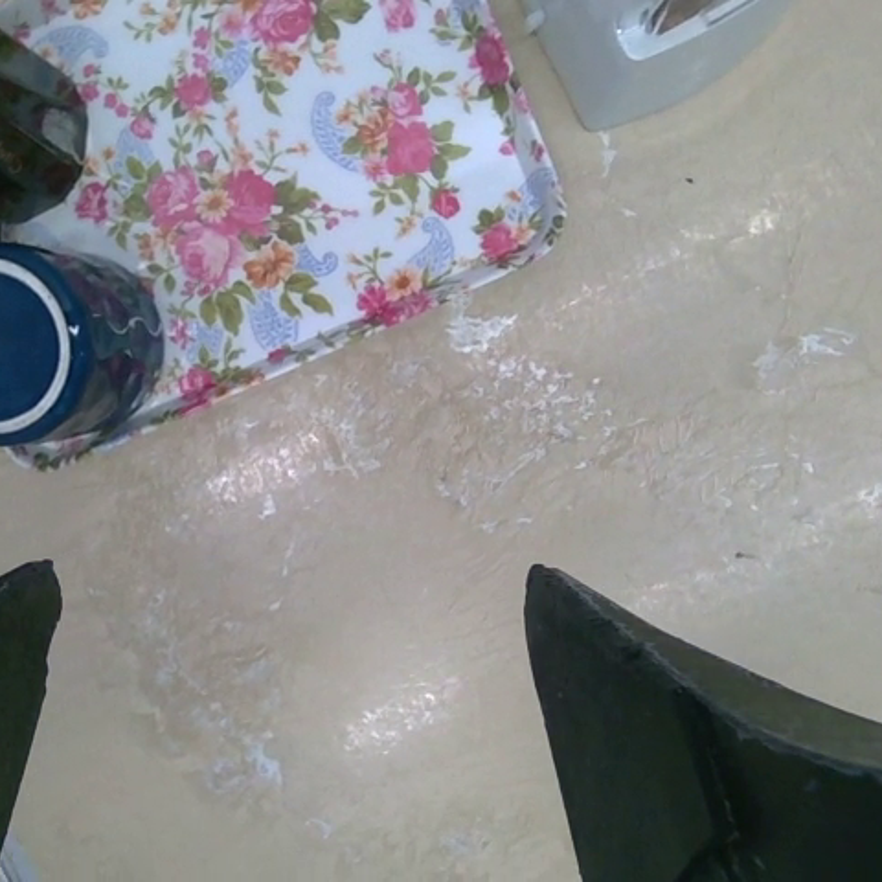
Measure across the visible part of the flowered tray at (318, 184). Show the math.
Real span ≈ 27.2 cm
Edges: (9, 235), (563, 204)
Span in pixels = √((563 − 9)² + (235 − 204)²) = 555 px
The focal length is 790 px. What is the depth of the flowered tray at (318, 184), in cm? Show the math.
Distance from the camera = focal length × real span ÷ span in pixels = 790 × 27.2 ÷ 555 = 38.7 cm
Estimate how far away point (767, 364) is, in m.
0.368
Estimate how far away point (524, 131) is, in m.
0.358
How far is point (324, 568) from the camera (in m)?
0.405
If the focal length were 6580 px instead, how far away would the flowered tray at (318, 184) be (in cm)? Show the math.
Distance from the camera = focal length × real span ÷ span in pixels = 6580 × 27.2 ÷ 555 = 322.5 cm
